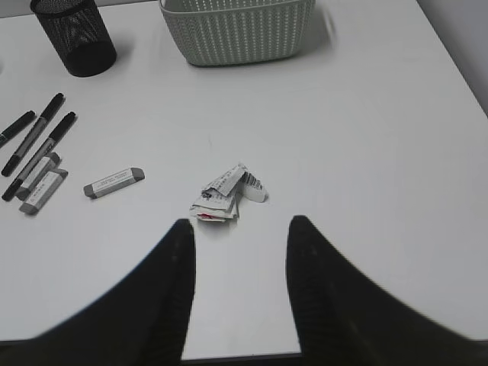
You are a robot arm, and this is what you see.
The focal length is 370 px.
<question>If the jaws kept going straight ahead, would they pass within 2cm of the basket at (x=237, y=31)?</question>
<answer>no</answer>
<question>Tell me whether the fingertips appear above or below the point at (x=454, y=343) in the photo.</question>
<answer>In the photo, the fingertips are above the point at (x=454, y=343).</answer>
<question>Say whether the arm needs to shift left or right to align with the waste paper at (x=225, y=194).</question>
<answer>I'd say left.</answer>
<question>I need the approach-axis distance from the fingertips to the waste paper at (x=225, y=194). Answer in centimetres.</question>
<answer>About 21.3cm along the axis.</answer>
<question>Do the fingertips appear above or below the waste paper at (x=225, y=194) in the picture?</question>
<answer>The fingertips appear below the waste paper at (x=225, y=194) in the picture.</answer>
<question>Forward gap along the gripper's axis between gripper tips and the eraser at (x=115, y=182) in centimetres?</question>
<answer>Approximately 25.3cm.</answer>
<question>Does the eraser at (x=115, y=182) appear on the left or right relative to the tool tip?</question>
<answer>Confirmed: left.</answer>
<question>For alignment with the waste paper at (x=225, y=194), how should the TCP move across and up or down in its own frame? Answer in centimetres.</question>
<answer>Move 1.2cm left and 9.6cm down.</answer>
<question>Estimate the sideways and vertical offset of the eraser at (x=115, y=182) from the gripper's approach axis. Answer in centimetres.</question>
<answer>Go 12.7cm left and 10.1cm down.</answer>
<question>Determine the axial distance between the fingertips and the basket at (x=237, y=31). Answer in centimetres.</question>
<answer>Roughly 38.3cm.</answer>
